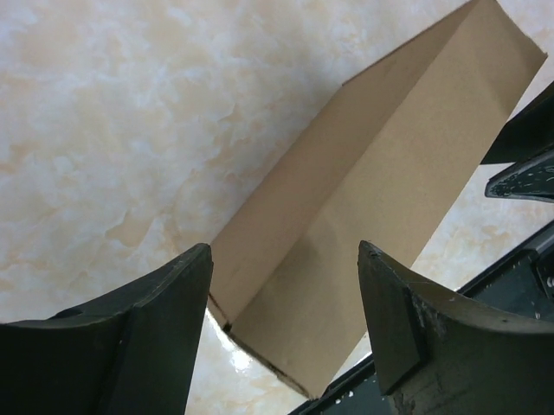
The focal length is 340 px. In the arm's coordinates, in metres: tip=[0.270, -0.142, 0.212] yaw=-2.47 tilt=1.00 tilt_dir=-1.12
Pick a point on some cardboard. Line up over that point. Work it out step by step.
Cardboard: at (379, 166)
Where the gripper would land: (253, 248)
Error right in the image ≈ 0.058 m
Error up in the image ≈ 0.044 m
Image right, in the arm's axes = (cos(yaw), sin(yaw)) = (cos(-2.47), sin(-2.47)) = (-0.783, -0.622)
Image up, in the arm's axes = (-sin(yaw), cos(yaw)) = (0.622, -0.783)
Move = error right × image right + error up × image up = 0.058 × (-0.783, -0.622) + 0.044 × (0.622, -0.783) = (-0.018, -0.071) m
Goal = tip + move = (0.270, -0.142) + (-0.018, -0.071) = (0.252, -0.213) m
Length of the move = √((-0.018)² + (-0.071)²) = 0.073 m
Lined up before moving (within 0.02 m)? 0.073 ≥ 0.02, so no
